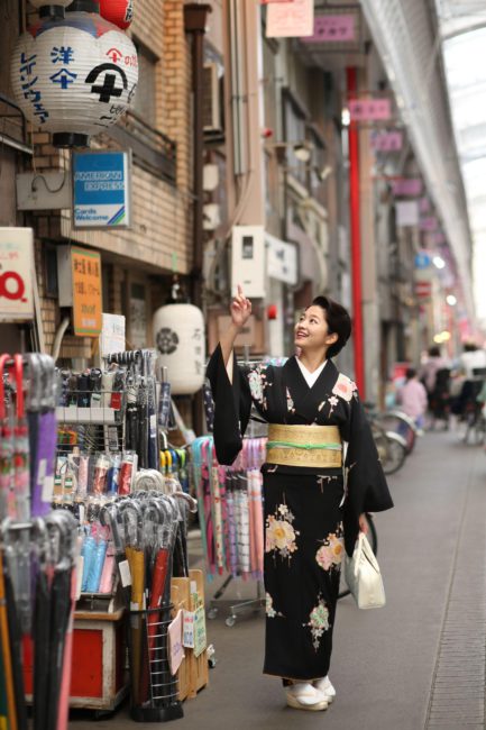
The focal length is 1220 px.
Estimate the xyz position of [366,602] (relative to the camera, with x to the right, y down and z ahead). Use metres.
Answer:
(0.64, 1.22, 6.27)

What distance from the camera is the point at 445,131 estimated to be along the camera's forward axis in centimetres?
2950

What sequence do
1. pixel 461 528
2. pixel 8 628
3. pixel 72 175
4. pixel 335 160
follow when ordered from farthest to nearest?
pixel 335 160
pixel 461 528
pixel 72 175
pixel 8 628

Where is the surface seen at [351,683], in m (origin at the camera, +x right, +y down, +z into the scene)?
(0.61, 1.77, 6.78)

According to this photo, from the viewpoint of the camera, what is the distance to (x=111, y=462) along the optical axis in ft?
21.6

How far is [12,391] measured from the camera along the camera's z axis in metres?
5.96

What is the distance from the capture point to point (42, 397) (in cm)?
468

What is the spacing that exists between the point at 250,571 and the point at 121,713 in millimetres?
2387

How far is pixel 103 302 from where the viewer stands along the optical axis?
13242 millimetres

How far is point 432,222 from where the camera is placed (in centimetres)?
5200

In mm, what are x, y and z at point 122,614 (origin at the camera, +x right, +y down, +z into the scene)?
(-609, 1266, 6168)

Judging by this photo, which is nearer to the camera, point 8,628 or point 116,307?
point 8,628

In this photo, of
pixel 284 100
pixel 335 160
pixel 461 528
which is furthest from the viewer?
pixel 335 160

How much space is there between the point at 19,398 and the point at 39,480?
1.06ft

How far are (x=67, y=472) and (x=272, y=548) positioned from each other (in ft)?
3.88

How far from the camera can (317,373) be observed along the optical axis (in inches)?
255

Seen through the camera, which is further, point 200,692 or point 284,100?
point 284,100

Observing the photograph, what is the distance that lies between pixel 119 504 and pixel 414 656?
7.33 feet

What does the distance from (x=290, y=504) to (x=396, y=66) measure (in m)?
13.4

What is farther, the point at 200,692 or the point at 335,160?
the point at 335,160

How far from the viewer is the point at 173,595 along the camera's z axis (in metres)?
6.39

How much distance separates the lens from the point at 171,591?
20.9 feet

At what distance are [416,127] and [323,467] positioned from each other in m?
18.7
